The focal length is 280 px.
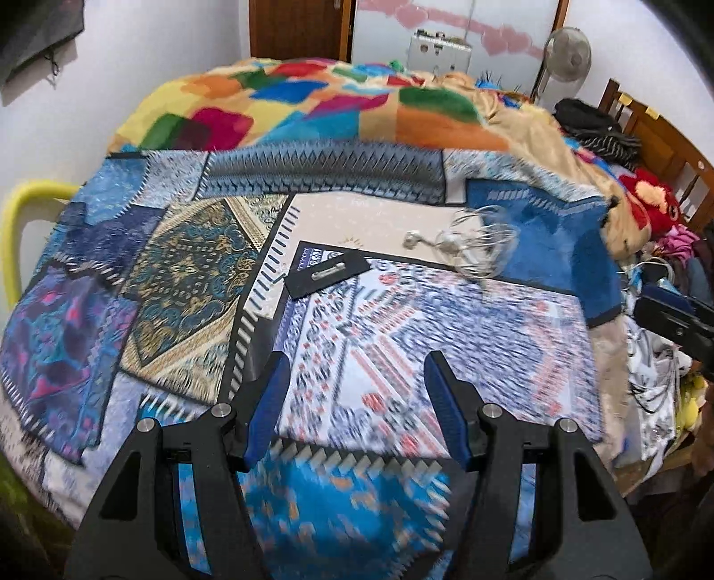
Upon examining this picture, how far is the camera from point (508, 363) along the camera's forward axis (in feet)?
0.658

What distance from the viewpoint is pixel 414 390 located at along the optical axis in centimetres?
18.7

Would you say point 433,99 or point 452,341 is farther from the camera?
point 433,99

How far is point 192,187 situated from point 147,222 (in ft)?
0.482

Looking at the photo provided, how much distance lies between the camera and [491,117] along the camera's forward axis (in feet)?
1.755

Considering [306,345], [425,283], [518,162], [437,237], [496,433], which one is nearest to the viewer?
[496,433]

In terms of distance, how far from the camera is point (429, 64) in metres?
1.143

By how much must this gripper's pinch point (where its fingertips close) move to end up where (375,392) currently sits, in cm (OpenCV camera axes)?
(1.3, 4.0, 5.4)

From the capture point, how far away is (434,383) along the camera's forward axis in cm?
10.1

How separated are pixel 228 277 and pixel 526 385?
28.0 centimetres

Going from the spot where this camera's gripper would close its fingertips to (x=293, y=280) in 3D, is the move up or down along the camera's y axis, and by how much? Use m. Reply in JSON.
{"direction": "up", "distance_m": 0.041}

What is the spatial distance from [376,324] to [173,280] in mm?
201

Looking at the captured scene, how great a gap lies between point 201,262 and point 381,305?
180 millimetres

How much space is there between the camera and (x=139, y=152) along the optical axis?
1.200ft

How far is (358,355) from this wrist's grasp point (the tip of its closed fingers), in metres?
0.071

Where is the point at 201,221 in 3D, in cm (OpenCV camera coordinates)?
(-18.0, -7.6, 27.3)

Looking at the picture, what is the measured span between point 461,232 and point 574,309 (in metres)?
0.160

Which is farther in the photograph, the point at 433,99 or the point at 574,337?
the point at 433,99

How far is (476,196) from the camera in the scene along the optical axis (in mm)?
350

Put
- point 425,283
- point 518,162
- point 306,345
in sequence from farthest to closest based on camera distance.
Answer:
point 518,162 > point 425,283 > point 306,345

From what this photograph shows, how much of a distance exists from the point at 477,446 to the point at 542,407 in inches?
6.98

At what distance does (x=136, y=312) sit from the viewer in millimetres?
205

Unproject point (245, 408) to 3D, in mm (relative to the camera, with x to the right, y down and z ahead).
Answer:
(-36, 39, 77)

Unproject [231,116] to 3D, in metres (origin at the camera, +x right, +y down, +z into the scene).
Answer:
(-0.239, -0.324, 0.406)

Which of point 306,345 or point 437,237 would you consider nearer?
point 306,345

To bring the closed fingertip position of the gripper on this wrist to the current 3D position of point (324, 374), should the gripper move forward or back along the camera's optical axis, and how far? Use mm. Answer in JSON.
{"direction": "forward", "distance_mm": 59}

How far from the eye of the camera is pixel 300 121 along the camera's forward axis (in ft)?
1.225
